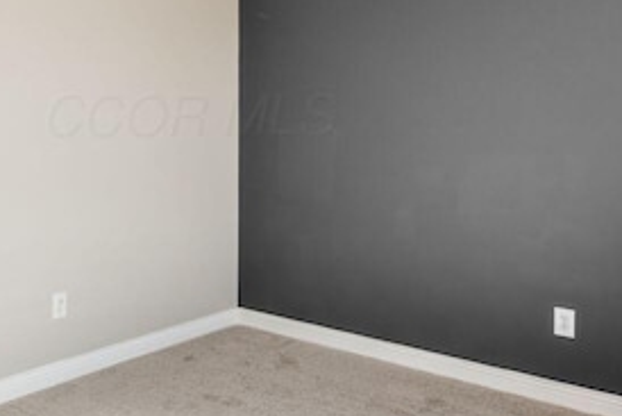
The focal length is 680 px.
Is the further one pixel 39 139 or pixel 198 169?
pixel 198 169

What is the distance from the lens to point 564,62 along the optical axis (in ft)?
11.1

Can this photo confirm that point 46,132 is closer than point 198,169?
Yes

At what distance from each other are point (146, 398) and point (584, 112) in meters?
2.41

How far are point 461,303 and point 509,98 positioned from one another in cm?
106

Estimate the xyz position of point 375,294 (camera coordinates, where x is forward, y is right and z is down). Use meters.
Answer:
(4.03, 0.33, 0.46)

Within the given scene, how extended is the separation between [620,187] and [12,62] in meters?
2.80

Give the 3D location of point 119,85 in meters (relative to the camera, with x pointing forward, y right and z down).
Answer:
(3.54, -1.04, -0.66)

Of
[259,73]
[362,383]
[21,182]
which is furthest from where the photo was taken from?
[259,73]

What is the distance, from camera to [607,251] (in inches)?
133

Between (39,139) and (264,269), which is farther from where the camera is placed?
(264,269)

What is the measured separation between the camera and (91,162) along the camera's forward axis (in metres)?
3.44

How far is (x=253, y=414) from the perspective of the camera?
3.17m

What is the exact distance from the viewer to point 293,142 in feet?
13.9

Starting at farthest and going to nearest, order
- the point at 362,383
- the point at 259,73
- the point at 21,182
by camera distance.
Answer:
1. the point at 259,73
2. the point at 362,383
3. the point at 21,182

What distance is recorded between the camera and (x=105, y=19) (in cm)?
340

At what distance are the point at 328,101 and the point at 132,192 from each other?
1268 millimetres

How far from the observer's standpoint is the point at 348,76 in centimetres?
399

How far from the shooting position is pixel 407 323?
3.94 m

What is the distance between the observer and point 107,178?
3547mm

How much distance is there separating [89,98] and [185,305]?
1429 mm

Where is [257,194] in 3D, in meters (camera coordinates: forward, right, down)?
(4.43, -0.36, -0.10)

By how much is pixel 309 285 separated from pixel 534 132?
1.56 meters
